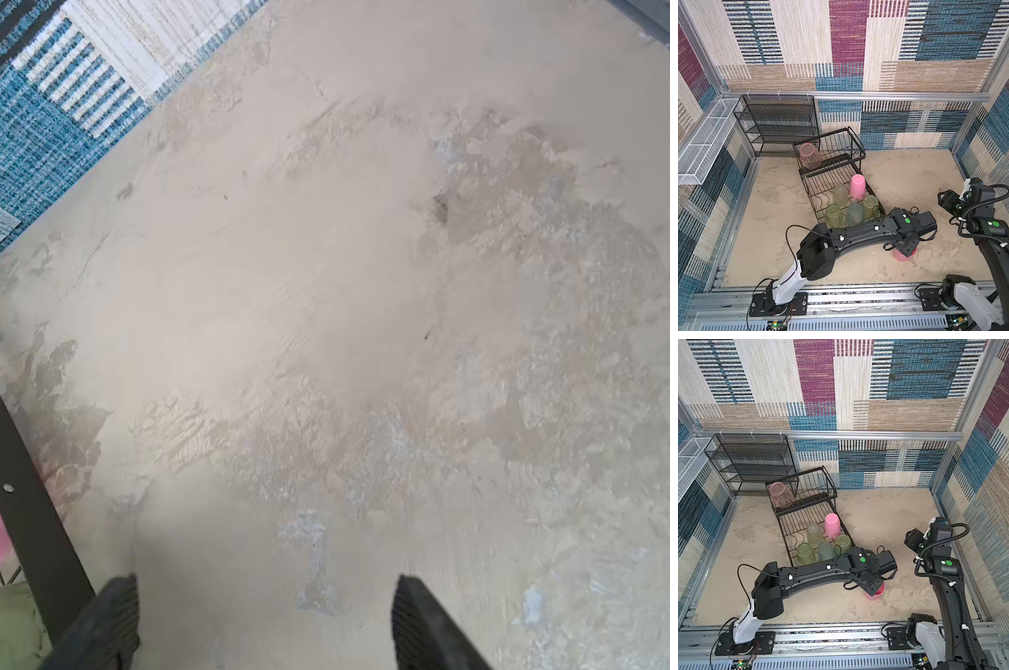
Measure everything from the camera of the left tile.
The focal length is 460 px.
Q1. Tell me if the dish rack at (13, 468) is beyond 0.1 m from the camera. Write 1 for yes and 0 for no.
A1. 1

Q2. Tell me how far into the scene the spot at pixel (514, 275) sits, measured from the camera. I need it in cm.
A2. ~29.1 cm.

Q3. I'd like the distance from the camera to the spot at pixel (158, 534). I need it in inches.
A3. ~12.7 in.

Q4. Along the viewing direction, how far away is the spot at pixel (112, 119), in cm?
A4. ~48.9 cm.

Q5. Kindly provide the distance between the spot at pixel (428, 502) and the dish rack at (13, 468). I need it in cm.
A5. ~31.7 cm.

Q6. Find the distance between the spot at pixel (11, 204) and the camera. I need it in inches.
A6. ~19.8 in.

